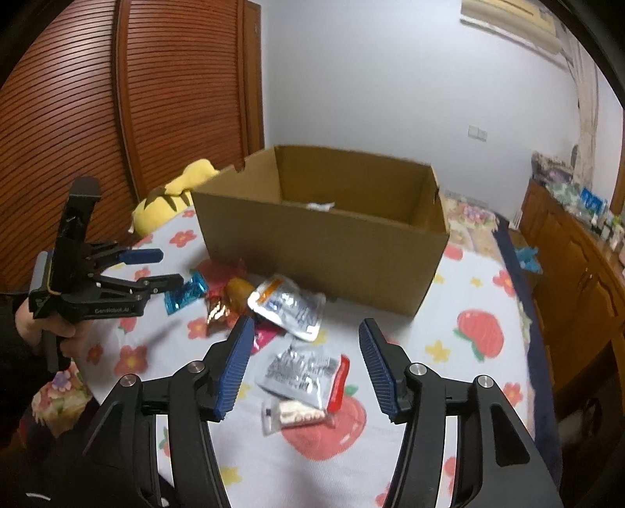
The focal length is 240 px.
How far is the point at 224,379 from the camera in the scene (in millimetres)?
73

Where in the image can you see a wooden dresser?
(578, 274)

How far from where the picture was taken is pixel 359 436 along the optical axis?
6.53 inches

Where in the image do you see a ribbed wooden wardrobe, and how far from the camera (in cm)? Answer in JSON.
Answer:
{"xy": [117, 129], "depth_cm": 57.5}

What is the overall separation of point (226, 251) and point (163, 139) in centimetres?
79.6

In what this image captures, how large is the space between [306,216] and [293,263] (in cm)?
7.1

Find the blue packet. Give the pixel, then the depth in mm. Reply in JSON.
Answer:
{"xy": [186, 295], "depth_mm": 285}

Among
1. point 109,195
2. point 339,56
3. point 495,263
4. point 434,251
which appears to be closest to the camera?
point 434,251

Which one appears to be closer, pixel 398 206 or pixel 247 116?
pixel 398 206

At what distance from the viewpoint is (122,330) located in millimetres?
245

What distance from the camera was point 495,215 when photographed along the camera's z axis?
1.059 metres

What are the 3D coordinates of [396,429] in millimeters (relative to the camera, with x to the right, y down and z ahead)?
(82, 156, 167)

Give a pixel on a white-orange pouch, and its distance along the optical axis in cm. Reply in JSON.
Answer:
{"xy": [289, 305], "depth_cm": 26.4}

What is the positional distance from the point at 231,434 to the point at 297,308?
0.502 ft

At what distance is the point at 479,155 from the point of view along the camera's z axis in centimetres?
145.7

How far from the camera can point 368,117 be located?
1.715 m

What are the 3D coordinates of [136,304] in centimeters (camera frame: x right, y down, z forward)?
(-15.1, 4.1, 17.2)

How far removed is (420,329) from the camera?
0.831 ft

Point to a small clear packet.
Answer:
[293,416]

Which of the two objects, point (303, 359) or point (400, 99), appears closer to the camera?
point (303, 359)

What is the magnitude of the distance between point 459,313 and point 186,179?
0.815 m

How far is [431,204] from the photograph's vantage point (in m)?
0.290
